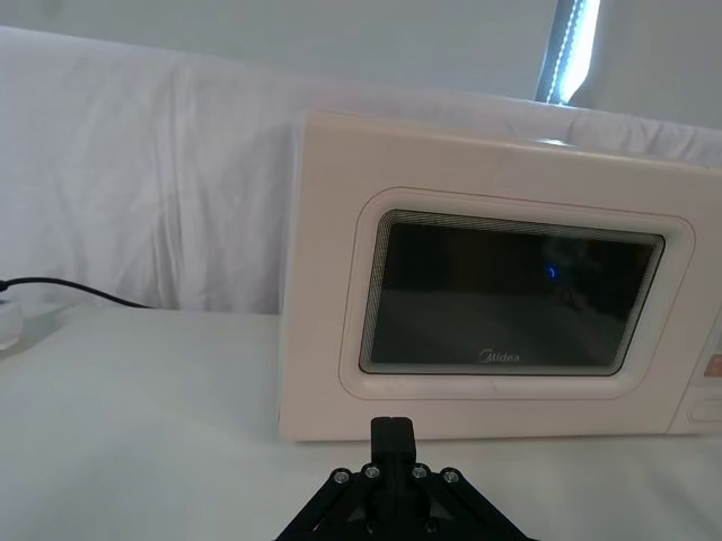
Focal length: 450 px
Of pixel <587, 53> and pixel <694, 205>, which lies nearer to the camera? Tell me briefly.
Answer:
Depth-wise, of pixel <587, 53> and pixel <694, 205>, the nearer is pixel <694, 205>.
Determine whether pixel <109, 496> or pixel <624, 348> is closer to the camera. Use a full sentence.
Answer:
Weighing pixel <109, 496> against pixel <624, 348> for camera distance, the nearer is pixel <109, 496>.
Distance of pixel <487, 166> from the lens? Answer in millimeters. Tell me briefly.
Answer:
By my estimate, pixel <487, 166> is 284 millimetres from the camera.
